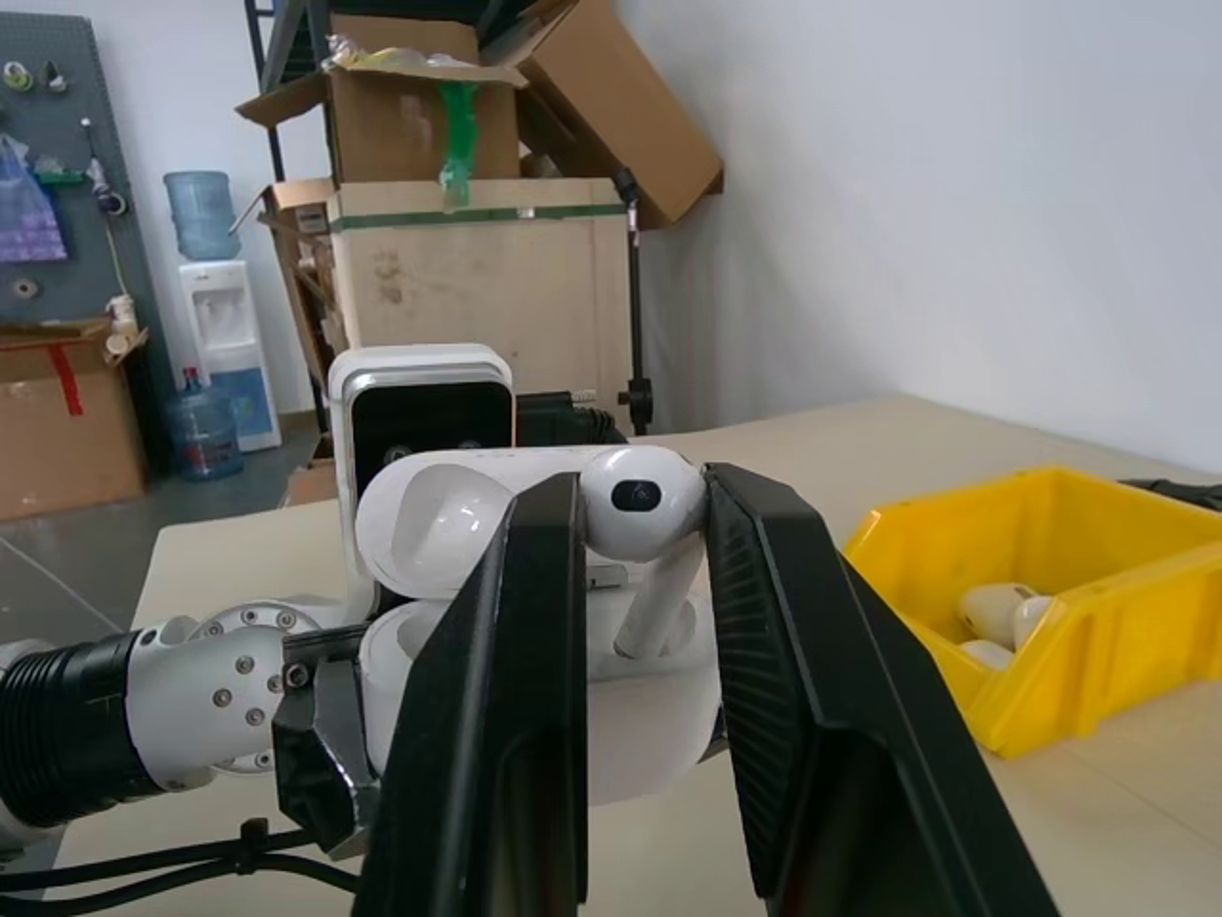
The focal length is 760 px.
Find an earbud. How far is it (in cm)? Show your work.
Location: (642, 495)
Opposite edges: (643, 446), (643, 560)
Apparent span = 560 - 446 = 114 px
Physical span ~ 1.5 cm
Distance from the camera = focal length * physical span / apparent span = 760 * 1.5 / 114 = 10.0 cm
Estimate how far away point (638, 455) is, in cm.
9.9
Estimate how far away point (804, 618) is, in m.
0.066
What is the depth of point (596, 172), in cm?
109.9
